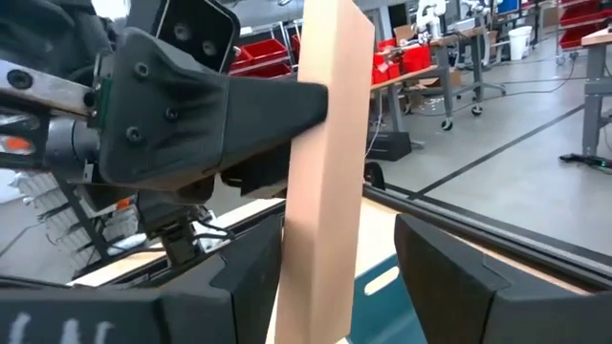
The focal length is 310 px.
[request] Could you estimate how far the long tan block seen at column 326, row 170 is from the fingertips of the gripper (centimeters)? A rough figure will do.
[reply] 2cm.
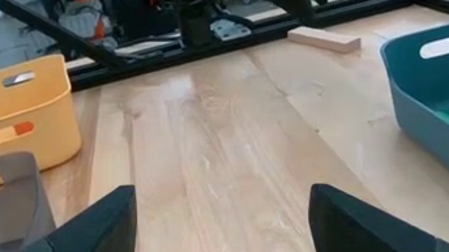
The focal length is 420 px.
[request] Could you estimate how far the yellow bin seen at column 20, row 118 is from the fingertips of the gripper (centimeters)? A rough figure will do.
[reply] 36cm.
